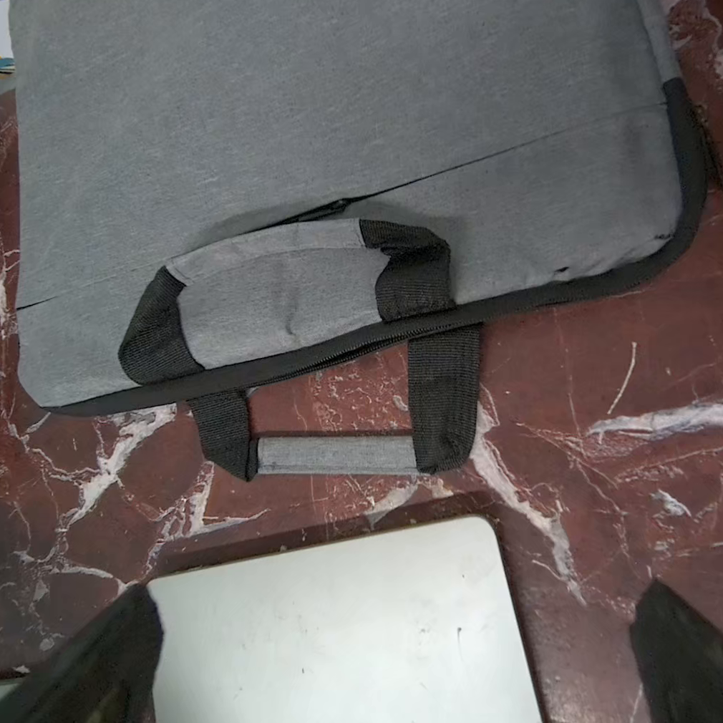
The gripper's remaining advance to be level with the grey laptop bag at column 359, row 133 is 211 mm.
To aim directly at the grey laptop bag at column 359, row 133, the end effector must shift, in its own camera frame, up.
The lateral correction needed for the grey laptop bag at column 359, row 133 is to the left.
